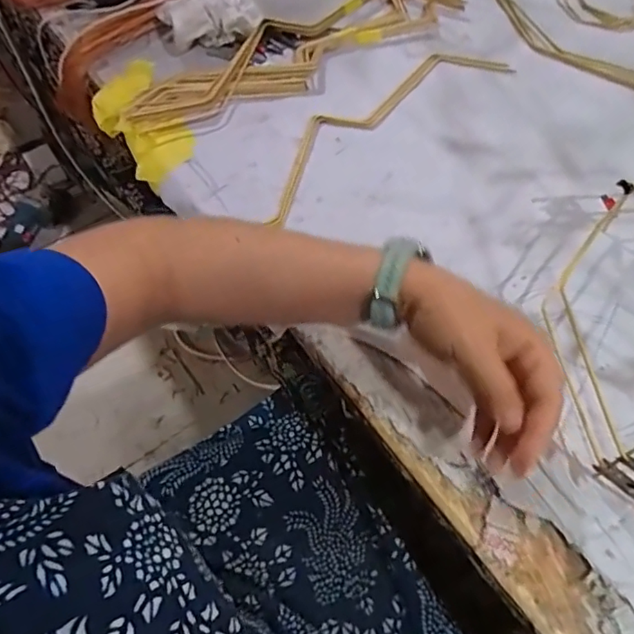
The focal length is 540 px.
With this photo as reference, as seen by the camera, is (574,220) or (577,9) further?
(577,9)

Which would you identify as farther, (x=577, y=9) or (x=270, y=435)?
(x=577, y=9)

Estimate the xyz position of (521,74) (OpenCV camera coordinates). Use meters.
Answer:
(0.234, -0.279, 0.605)

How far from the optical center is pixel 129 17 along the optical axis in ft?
1.97

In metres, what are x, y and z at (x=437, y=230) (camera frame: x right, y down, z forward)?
(0.113, -0.082, 0.499)

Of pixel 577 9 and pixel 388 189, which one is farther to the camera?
pixel 577 9

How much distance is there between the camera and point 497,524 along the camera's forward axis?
383 mm

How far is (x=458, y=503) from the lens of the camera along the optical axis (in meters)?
0.39

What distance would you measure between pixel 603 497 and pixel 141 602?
317 millimetres

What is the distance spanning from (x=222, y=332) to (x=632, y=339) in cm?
89.0

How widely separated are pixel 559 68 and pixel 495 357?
0.45 metres

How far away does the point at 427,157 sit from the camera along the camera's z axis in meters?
0.54

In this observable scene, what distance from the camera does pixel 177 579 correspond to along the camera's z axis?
287 mm

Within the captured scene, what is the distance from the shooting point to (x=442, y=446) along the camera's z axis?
40.7cm

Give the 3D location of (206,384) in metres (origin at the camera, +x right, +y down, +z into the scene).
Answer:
(-0.247, 0.148, 1.204)

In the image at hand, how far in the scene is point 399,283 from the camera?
1.169ft

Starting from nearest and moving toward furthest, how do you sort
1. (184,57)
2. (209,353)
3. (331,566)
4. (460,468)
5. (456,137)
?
(460,468)
(331,566)
(456,137)
(184,57)
(209,353)

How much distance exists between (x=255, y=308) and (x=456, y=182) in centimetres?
25.1

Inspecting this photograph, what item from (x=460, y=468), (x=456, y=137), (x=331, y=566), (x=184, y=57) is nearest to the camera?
(x=460, y=468)

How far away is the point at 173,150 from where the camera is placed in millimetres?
533

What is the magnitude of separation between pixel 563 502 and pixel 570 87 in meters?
0.45

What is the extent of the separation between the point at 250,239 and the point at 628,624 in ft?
1.17

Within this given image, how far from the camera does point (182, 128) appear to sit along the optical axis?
1.773 feet
